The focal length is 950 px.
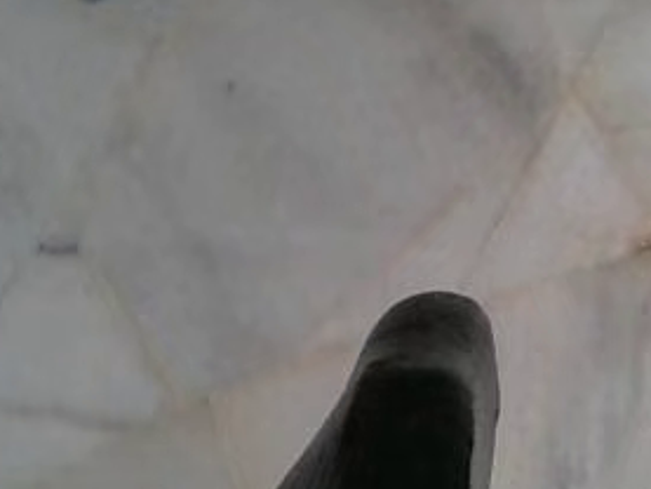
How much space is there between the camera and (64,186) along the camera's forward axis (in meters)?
0.787

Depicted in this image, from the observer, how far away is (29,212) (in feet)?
2.572

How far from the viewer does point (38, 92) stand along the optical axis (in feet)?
2.704

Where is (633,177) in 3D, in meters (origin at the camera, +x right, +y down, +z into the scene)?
(0.241, -0.054, 0.718)

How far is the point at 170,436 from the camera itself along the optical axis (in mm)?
708

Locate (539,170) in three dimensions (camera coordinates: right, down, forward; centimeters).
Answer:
(16.9, -5.9, 73.1)

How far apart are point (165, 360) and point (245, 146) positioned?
0.182 m

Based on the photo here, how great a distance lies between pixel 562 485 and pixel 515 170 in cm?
24.7

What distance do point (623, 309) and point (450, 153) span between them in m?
0.184

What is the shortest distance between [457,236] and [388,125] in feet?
0.360

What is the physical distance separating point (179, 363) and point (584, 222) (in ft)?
1.074

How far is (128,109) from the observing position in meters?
0.803

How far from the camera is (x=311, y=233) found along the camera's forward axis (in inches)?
29.19

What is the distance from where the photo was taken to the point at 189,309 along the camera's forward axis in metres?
0.737

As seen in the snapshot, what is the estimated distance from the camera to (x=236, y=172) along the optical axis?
0.768 metres

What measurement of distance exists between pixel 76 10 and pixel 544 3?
1.312 feet

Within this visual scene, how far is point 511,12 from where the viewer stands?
0.782 metres

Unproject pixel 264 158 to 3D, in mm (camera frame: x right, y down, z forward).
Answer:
(-48, -68, 769)
